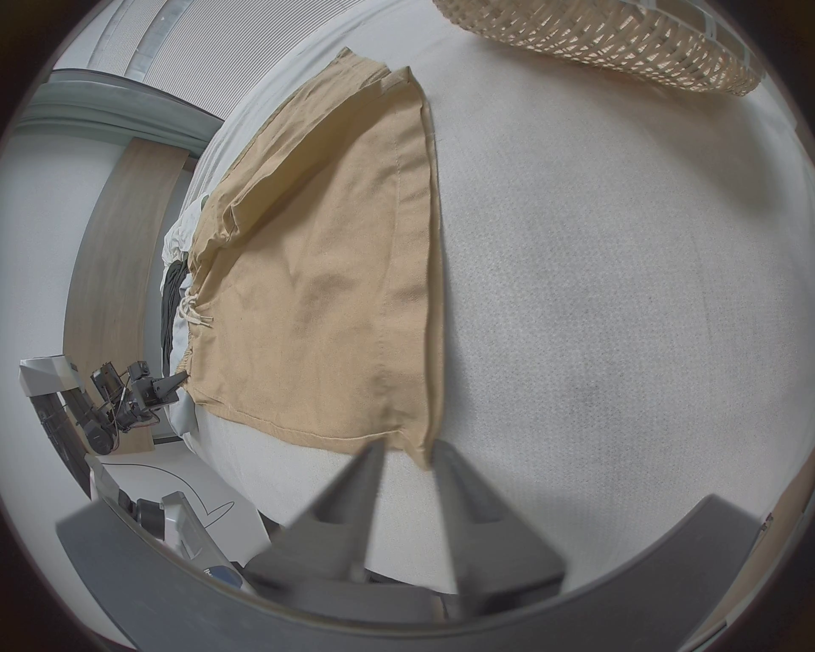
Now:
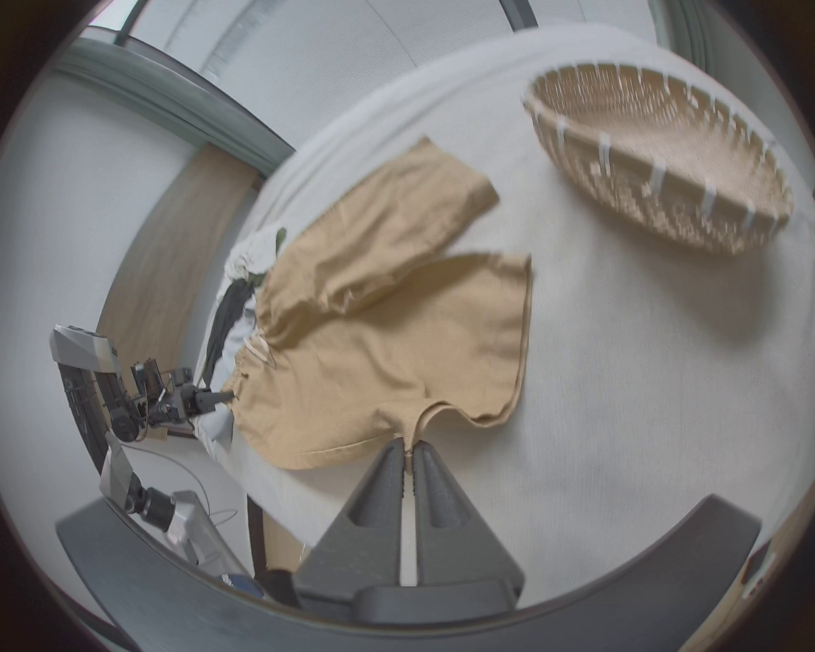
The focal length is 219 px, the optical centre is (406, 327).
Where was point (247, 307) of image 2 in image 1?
[182, 287]
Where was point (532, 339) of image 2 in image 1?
[451, 208]
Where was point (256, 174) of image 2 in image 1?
[186, 155]
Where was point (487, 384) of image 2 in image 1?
[392, 283]
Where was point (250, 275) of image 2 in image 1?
[184, 254]
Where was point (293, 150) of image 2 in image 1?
[223, 121]
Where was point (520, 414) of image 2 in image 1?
[448, 318]
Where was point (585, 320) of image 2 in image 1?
[526, 168]
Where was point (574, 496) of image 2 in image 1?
[554, 442]
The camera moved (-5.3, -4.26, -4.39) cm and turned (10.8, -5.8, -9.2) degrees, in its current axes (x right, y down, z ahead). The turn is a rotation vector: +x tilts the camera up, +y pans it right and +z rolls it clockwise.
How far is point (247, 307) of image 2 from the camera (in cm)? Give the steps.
In image 1: (182, 287)
Lens distortion: too large to triangulate
Estimated depth ~ 42.9 cm
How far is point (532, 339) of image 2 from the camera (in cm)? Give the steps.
In image 1: (451, 208)
Lens distortion: too large to triangulate
Estimated depth ~ 14.8 cm
